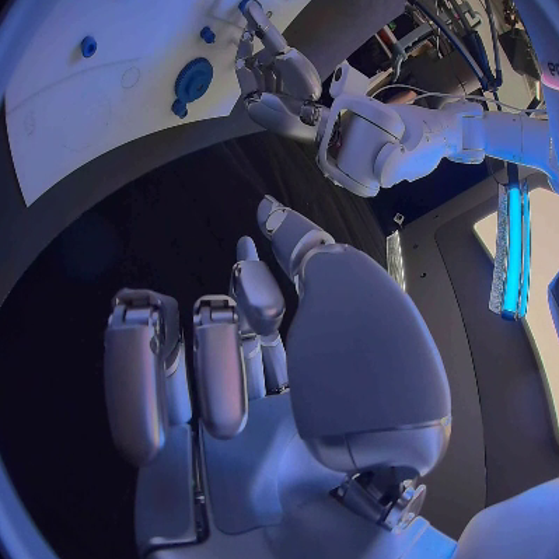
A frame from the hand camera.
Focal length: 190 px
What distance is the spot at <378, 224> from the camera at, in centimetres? It's about 270.1 centimetres away.
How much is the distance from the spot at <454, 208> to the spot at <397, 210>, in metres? About 0.890 metres, straight-line.
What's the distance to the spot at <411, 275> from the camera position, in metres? Its depth is about 1.931 metres.
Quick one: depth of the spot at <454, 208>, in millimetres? Estimated at 1845 millimetres.
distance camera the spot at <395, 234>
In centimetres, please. Approximately 261.9 centimetres.
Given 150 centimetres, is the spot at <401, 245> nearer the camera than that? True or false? false
